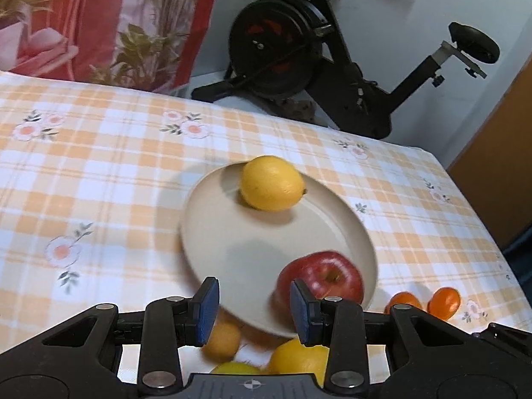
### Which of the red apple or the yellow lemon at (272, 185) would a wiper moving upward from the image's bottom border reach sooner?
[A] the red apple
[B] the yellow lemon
A

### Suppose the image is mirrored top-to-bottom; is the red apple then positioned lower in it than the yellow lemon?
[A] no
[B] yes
A

